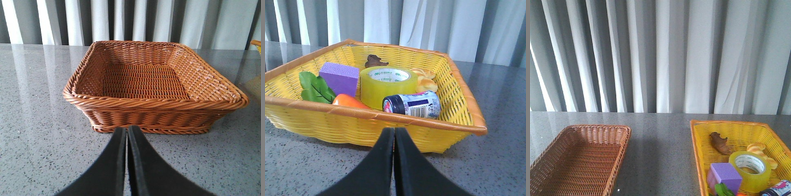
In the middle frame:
So how far away from us is the purple block @ (x=341, y=77) in this picture? Answer: 0.319 m
Which object has the greater depth, the yellow woven basket @ (x=457, y=91) or the spot at pixel (x=412, y=184)? Answer: the yellow woven basket @ (x=457, y=91)
The spot at pixel (x=298, y=131) — depth? Answer: 0.251 m
Which would the camera see as farther away: the spot at pixel (x=439, y=27) or the spot at pixel (x=284, y=147)? Answer: the spot at pixel (x=439, y=27)
